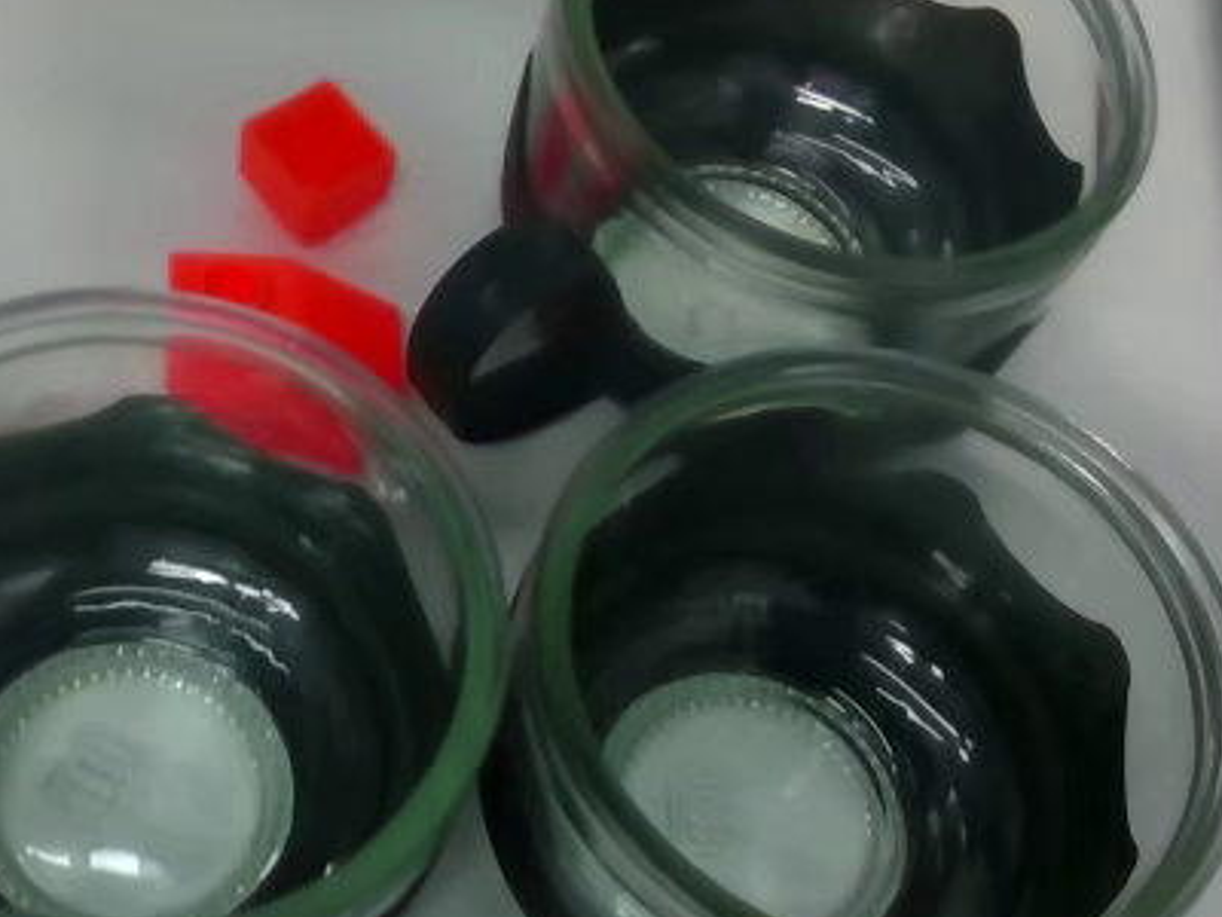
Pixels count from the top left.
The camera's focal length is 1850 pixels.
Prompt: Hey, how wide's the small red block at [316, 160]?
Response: It's about 1.8 centimetres across.

